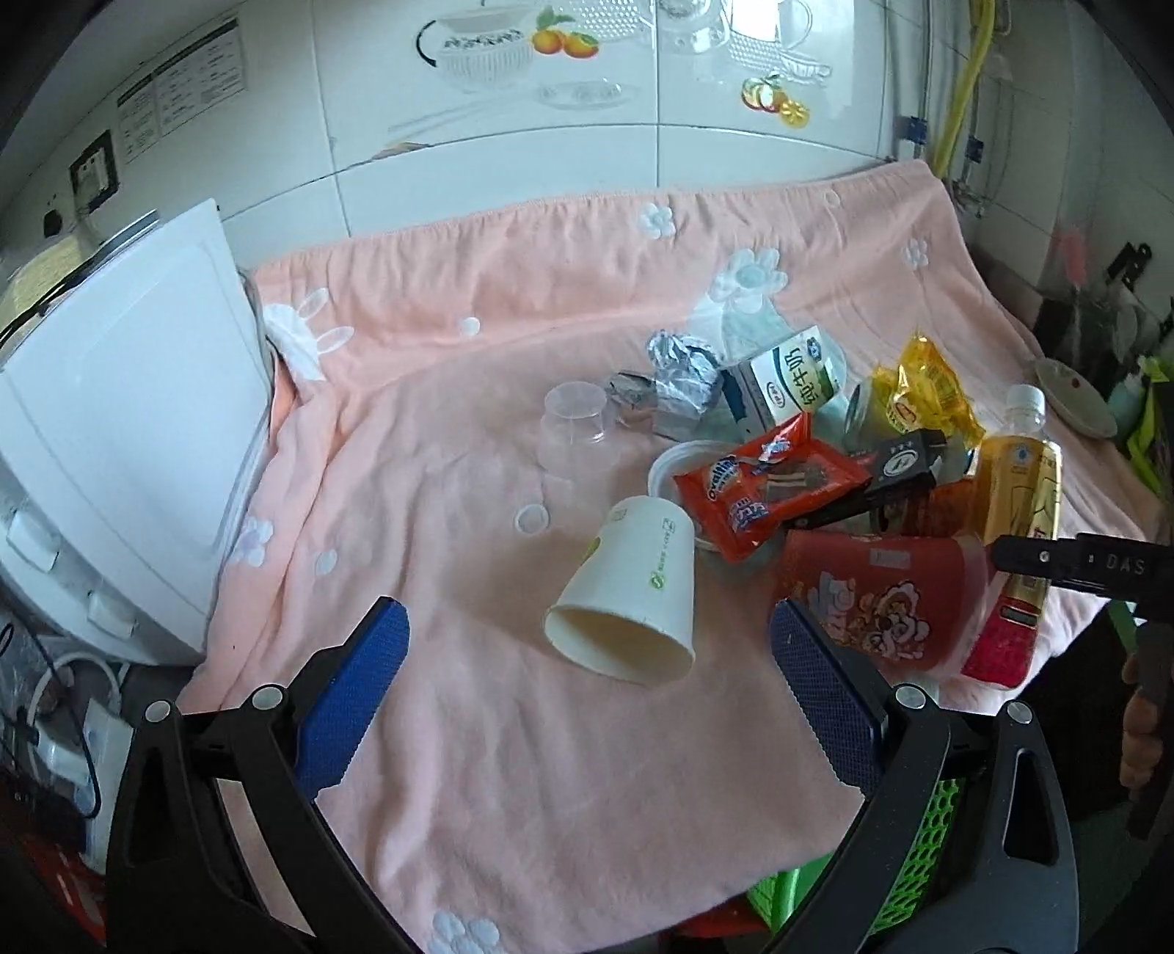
In this picture, how far from the camera is the pink blanket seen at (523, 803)? -> around 176 mm
Hey, how wide's the white paper cup seen at (650, 538)? -> around 62 mm
What is the depth value of the white paper cup seen at (650, 538)? -> around 222 mm
Let me know the length of the white paper cup seen at (650, 538). -> around 96 mm
